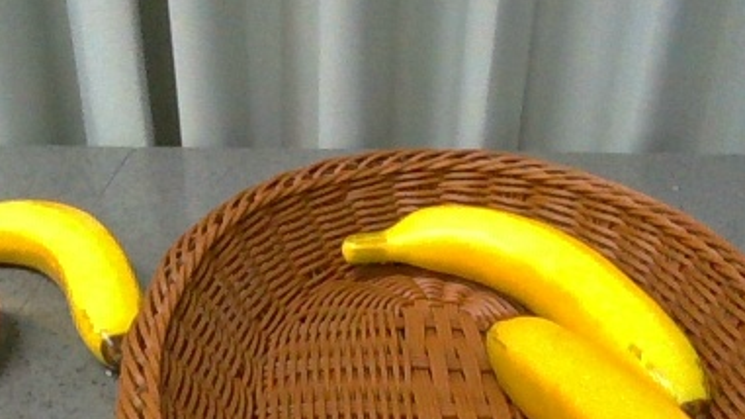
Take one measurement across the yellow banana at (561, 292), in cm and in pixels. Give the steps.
Real size ≈ 15.8 cm
Edge pixels: (398, 221), (693, 349)
Size in the image = √((693 − 398)² + (349 − 221)²) = 322 px
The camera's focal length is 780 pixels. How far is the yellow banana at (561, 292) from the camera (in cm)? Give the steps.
Depth = focal length × real size ÷ size in the image = 780 × 15.8 ÷ 322 = 38.3 cm
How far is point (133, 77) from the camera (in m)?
0.622
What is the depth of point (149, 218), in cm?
52.4
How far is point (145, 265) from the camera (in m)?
0.467
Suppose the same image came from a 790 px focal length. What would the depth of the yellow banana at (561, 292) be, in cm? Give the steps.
Depth = focal length × real size ÷ size in the image = 790 × 15.8 ÷ 322 = 38.8 cm
